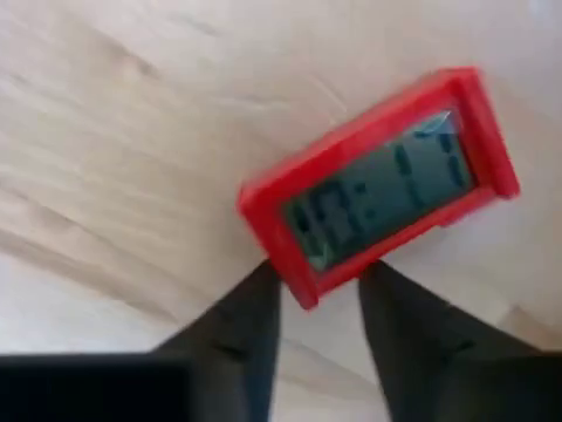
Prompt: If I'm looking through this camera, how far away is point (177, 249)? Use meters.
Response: 0.107 m or so.

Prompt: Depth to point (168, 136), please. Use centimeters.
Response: About 9.8 cm from the camera.

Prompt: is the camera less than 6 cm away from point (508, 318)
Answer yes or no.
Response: No.

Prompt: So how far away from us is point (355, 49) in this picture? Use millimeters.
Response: I'd estimate 95 mm.

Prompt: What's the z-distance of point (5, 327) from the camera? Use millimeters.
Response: That's 111 mm.

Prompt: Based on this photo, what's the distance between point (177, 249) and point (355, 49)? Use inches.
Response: Around 2.8 in.

